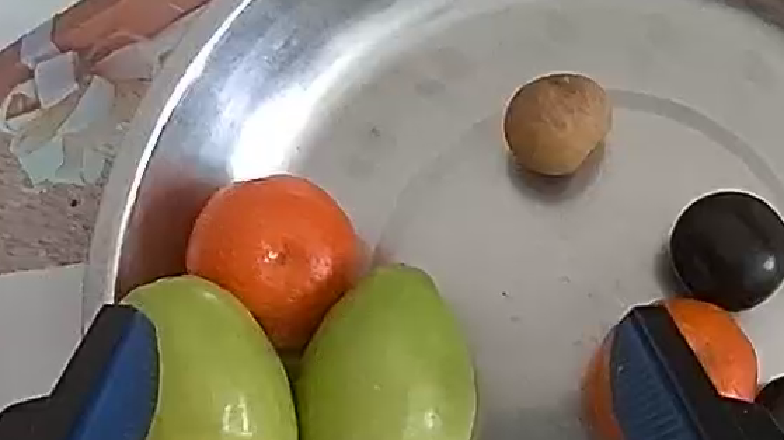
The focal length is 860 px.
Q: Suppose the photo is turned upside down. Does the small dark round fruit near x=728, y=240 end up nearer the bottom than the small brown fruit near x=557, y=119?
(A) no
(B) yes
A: A
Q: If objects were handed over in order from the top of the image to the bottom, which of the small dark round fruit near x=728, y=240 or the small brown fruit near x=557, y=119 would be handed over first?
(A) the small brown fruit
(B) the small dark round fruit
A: A
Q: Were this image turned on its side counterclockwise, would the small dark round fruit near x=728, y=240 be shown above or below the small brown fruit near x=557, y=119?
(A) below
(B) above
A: B
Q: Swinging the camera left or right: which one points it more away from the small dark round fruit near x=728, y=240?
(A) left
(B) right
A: A
